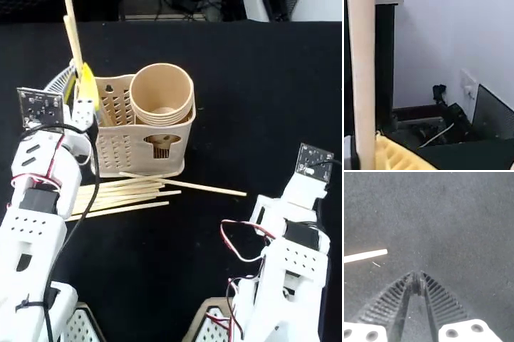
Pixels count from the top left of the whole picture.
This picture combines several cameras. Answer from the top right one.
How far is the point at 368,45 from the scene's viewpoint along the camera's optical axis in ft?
0.330

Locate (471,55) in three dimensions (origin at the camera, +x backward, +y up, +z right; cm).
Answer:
(-149.3, 12.3, 17.2)

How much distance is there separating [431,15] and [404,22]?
127 mm

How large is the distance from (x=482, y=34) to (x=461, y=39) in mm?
174

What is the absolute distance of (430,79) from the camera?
175.5 centimetres

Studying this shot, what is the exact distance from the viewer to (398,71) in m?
1.724

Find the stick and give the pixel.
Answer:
(361,62)

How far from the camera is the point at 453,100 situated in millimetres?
1724

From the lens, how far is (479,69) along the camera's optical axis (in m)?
1.452

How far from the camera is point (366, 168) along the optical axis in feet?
0.379

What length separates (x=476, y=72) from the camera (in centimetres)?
147.4

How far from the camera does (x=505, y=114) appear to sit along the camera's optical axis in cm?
133.6

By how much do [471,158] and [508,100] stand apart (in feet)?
2.755

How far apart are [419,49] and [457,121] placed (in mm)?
383

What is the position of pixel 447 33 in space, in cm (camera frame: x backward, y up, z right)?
(-165.9, 23.8, 8.6)
